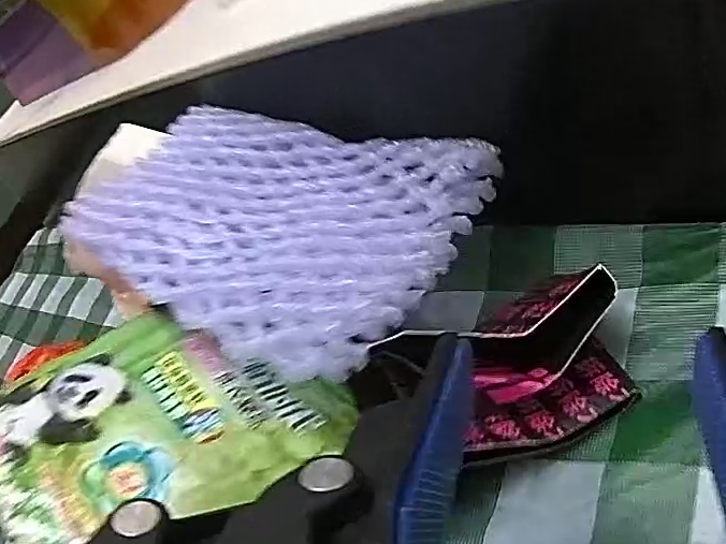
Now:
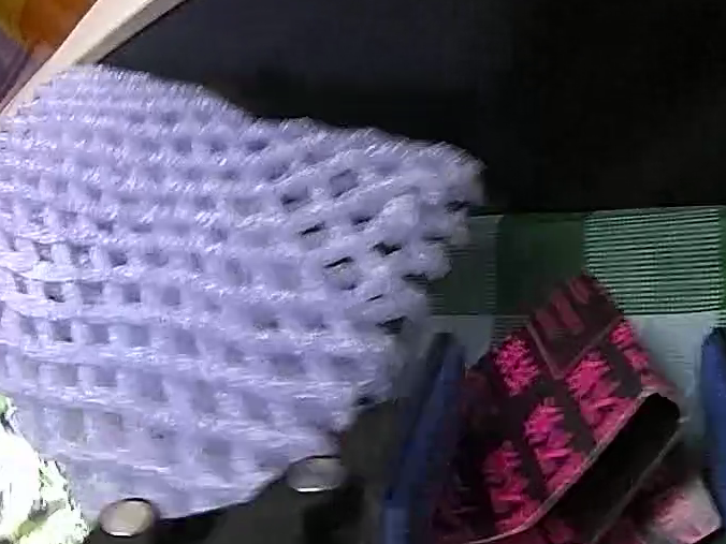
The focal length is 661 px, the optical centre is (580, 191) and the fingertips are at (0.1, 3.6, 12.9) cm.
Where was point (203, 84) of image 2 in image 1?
[308, 122]
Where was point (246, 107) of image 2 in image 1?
[339, 135]
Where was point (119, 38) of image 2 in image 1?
[212, 68]
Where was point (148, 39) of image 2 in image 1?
[240, 73]
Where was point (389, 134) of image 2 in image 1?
[437, 138]
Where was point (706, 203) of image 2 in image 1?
[634, 222]
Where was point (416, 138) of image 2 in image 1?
[455, 138]
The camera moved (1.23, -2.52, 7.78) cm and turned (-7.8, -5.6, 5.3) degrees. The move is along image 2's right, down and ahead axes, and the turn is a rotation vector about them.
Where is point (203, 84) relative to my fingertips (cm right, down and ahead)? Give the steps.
Match in image 1: (308, 122)
Lens distortion: too large to triangulate
Depth ≈ 15.0 cm
Right of the camera ≈ -9.8 cm
Down from the camera ≈ -2.8 cm
Offset = (right, down, depth) − fingertips = (-9.8, -2.8, 15.0) − (0.1, 3.6, 12.9) = (-9.9, -6.4, 2.1) cm
Between the fingers? no
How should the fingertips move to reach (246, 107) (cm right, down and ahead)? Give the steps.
Match in image 1: (339, 135)
Lens distortion: too large to triangulate
Depth ≈ 15.6 cm
Right of the camera ≈ -8.7 cm
Down from the camera ≈ -2.2 cm
Offset = (right, down, depth) − fingertips = (-8.7, -2.2, 15.6) − (0.1, 3.6, 12.9) = (-8.8, -5.8, 2.7) cm
Between the fingers? no
